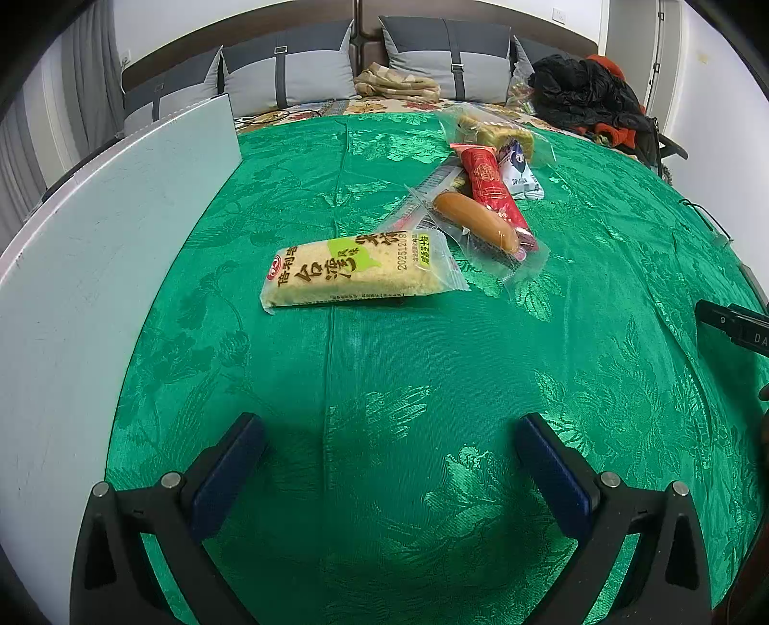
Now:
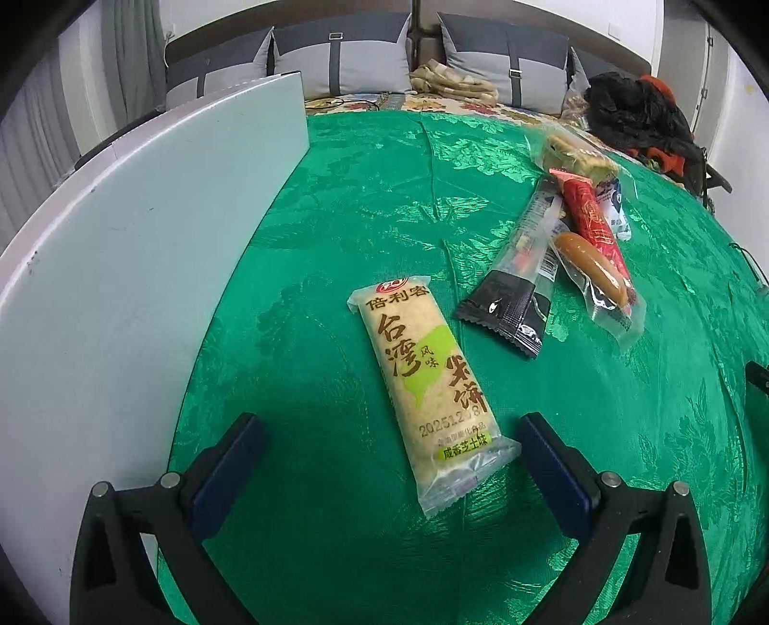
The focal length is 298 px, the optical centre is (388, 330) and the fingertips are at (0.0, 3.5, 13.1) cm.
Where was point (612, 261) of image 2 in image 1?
[501, 213]
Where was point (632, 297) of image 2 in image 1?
[529, 244]
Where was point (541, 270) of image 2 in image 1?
[418, 229]
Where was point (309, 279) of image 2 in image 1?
[221, 267]
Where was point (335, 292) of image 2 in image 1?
[240, 274]
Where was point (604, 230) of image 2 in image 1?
[496, 187]
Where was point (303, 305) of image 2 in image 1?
[215, 287]
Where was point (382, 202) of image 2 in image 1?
[291, 198]
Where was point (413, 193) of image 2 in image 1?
[320, 187]
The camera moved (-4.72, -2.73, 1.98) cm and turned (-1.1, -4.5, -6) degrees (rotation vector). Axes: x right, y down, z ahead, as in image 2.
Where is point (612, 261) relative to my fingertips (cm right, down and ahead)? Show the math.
Same point in image 1: (501, 213)
Lens distortion: too large to triangulate
Depth ~ 15.1 cm
Right of the camera ~ 14.7 cm
Down from the camera ~ -4.5 cm
From the fingertips = (right, down, depth) - fingertips = (14.7, -4.5, 15.1) - (0.0, 3.5, 13.1) = (14.7, -8.0, 2.0) cm
Between the fingers? no
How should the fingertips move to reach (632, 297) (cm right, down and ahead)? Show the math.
Same point in image 1: (529, 244)
Lens distortion: too large to triangulate
Depth ~ 14.2 cm
Right of the camera ~ 15.7 cm
Down from the camera ~ -2.1 cm
From the fingertips = (right, down, depth) - fingertips = (15.7, -2.1, 14.2) - (0.0, 3.5, 13.1) = (15.7, -5.6, 1.1) cm
Between the fingers? no
